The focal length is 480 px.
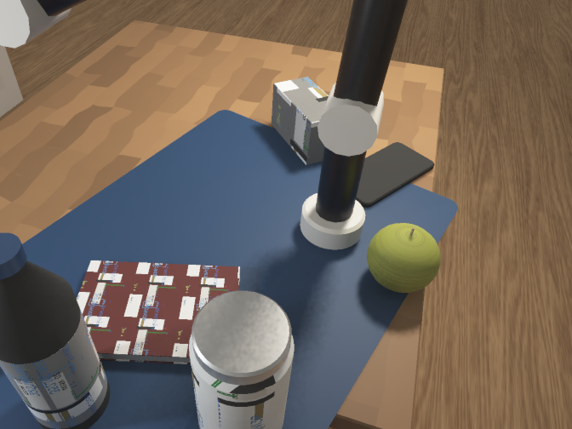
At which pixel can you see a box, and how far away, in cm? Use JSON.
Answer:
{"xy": [300, 117], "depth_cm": 70.0}

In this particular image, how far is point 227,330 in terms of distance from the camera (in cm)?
34.2

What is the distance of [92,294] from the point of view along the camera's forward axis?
510 mm

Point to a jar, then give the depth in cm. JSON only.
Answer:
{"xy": [241, 362], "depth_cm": 32.5}

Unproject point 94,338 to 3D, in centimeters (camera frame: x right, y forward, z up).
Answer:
(-19.3, 47.1, -12.6)

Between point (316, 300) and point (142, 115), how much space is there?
0.46 meters

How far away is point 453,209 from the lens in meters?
0.67

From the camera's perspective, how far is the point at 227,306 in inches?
14.06

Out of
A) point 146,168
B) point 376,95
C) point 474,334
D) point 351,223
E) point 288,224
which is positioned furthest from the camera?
point 474,334

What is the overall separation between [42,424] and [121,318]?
0.12 m

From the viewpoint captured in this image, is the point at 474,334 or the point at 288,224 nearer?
the point at 288,224

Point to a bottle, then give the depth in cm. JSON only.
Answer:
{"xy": [38, 336], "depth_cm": 31.9}

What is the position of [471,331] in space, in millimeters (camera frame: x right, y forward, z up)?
(484, 1296, -307)

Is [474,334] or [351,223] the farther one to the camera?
[474,334]

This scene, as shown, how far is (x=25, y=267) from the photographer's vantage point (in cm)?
30.9

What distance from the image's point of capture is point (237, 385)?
1.079 feet

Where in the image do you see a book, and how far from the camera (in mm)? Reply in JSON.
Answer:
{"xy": [148, 307], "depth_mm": 503}

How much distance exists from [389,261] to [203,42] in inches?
28.38

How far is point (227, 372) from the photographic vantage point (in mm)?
319

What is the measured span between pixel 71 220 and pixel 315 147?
1.165ft

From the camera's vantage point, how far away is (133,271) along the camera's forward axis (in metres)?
0.54
